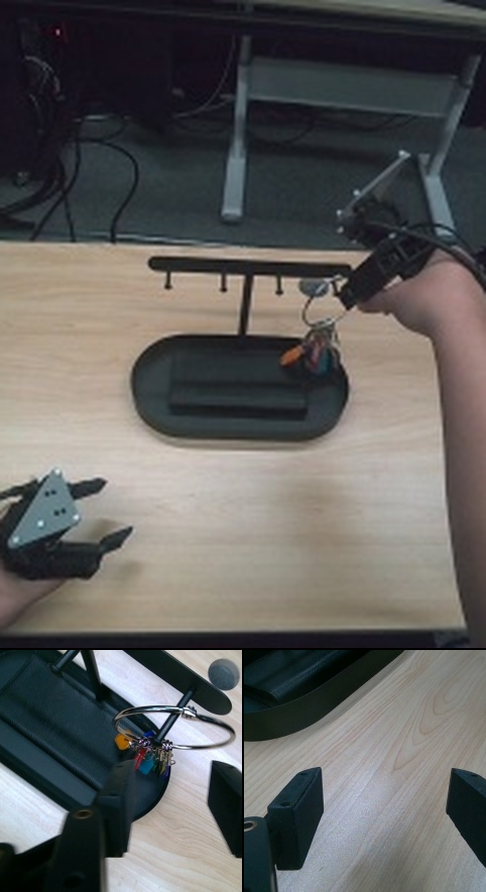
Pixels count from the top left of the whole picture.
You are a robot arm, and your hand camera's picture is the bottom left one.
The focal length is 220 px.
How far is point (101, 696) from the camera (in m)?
0.30
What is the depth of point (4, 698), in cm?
28.9
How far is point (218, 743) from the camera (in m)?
0.32
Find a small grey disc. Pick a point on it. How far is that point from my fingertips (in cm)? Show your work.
Where the fingertips would meet: pixel (171, 783), depth ≈ 11.2 cm
Small grey disc: pixel (223, 673), depth ≈ 32.9 cm
Ahead = object depth − fingertip depth = 32.9 − 11.2 = 21.7 cm
Right of the fingertips ≈ 9.6 cm
Down from the fingertips ≈ -15.3 cm
Straight-line distance = √(ahead² + right² + down²) = √(21.7² + 9.6² + (-15.3)²) = 28.2 cm
